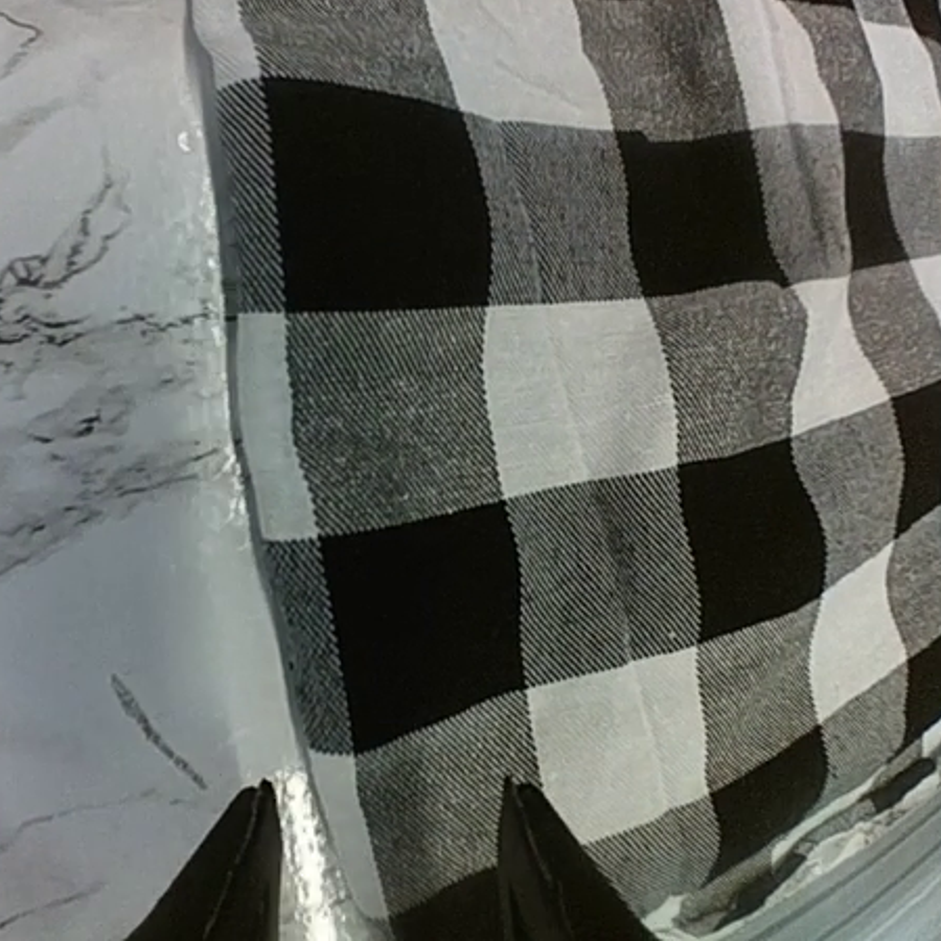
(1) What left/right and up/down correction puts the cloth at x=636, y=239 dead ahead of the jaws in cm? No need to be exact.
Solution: Right: 5 cm; up: 7 cm.
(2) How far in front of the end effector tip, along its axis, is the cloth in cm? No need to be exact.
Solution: About 9 cm.
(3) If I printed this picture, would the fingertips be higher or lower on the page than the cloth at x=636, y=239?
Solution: Lower.
